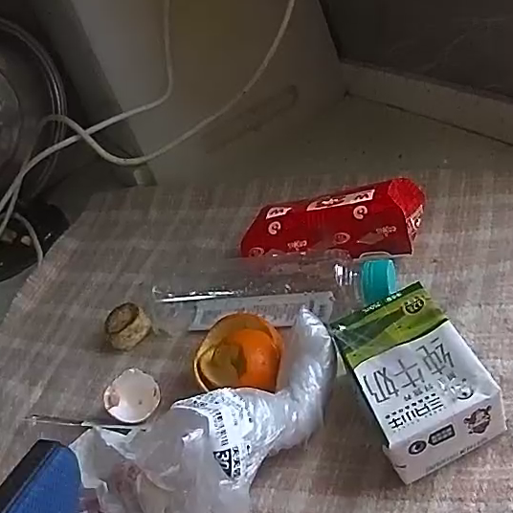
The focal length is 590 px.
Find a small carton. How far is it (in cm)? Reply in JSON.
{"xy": [427, 389], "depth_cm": 30.5}
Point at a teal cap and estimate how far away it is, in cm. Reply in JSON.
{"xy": [379, 277], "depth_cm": 40.7}
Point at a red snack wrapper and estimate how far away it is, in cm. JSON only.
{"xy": [379, 216], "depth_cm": 43.0}
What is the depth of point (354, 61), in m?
0.72
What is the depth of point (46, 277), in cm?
59.4
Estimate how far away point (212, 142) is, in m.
0.68
